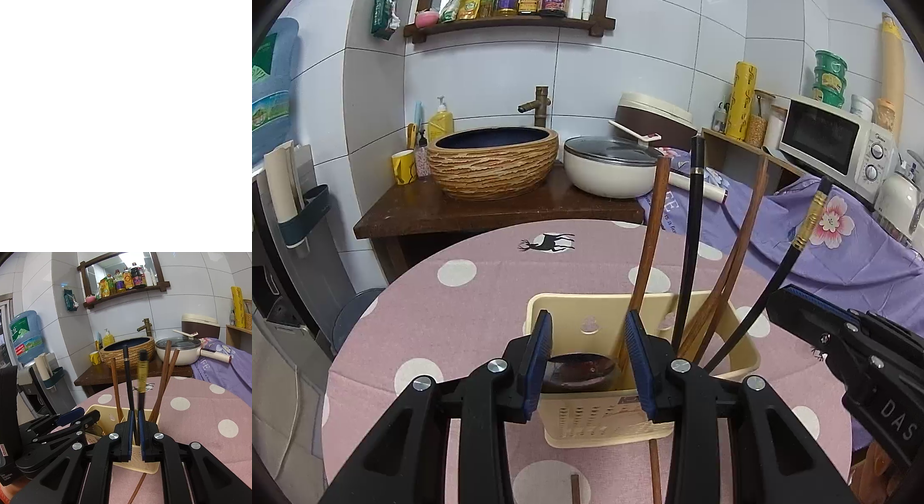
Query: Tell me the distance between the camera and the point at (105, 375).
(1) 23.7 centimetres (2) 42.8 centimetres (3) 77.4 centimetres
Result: 3
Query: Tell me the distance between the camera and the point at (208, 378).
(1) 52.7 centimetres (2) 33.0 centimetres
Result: 1
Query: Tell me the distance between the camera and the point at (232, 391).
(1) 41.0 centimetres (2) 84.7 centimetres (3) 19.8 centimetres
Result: 1
